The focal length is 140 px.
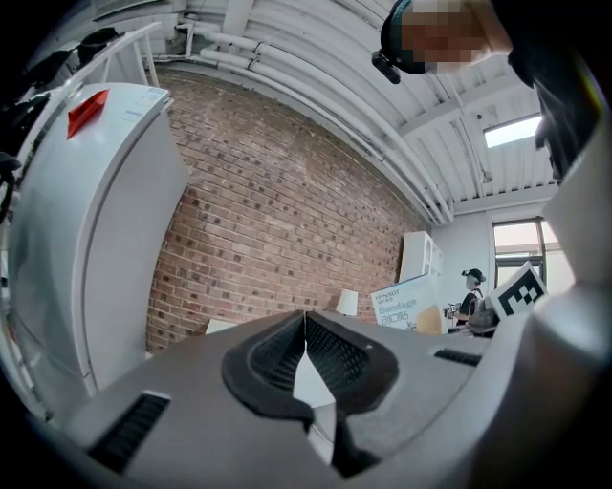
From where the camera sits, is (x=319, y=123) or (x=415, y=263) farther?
(x=415, y=263)

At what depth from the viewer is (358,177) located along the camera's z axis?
1.389 m

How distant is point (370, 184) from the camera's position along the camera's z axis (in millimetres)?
1478

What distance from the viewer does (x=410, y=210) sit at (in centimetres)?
194.9

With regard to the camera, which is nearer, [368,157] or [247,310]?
[247,310]

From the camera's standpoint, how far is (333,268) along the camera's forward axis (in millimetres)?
1155

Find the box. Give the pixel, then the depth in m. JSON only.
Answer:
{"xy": [406, 305], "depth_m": 0.155}

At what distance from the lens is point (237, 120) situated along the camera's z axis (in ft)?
2.758

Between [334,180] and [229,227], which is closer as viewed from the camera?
[229,227]

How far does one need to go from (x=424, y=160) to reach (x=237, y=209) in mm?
2399

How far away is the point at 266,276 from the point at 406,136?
6.380 feet

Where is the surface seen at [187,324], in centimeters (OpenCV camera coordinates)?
(-71.0, 49.0, 64.7)

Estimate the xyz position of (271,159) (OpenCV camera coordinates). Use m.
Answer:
(-0.261, -0.608, 0.957)

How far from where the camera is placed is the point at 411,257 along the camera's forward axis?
4.890ft

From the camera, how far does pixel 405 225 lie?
182.0 cm

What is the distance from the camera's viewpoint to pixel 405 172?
1.432 metres

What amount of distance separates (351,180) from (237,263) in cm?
124.6

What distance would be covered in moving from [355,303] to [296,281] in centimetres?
48.5
